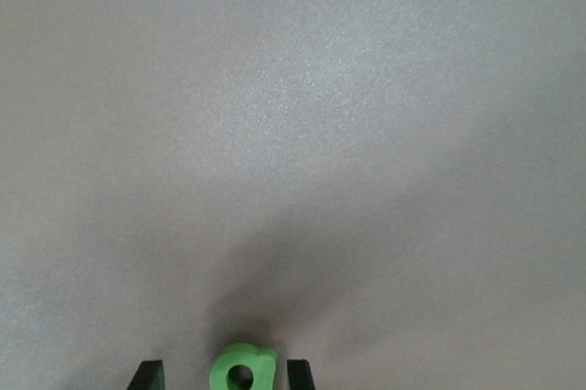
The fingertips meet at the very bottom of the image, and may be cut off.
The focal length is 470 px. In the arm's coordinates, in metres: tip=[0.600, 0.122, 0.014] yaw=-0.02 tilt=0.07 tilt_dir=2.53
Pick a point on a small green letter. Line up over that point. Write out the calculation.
Small green letter: pixel (243, 367)
Spot straight below the gripper: (228, 367)
Error right in the picture ~ 0.005 m
Error up in the picture ~ -0.003 m
Picture right, in the arm's axes = (cos(yaw), sin(yaw)) = (cos(-0.02), sin(-0.02)) = (1.000, -0.020)
Picture up, in the arm's axes = (-sin(yaw), cos(yaw)) = (0.020, 1.000)
Move = error right * picture right + error up * picture up = 0.005 * (1.000, -0.020) + (-0.003) * (0.020, 1.000) = (0.005, -0.003) m
New position = tip + move = (0.600, 0.122) + (0.005, -0.003) = (0.605, 0.119) m
Length of the move = sqrt(0.005**2 + (-0.003)**2) = 0.006 m
Lined up before the move (within 0.02 m)? 0.006 < 0.02, so yes
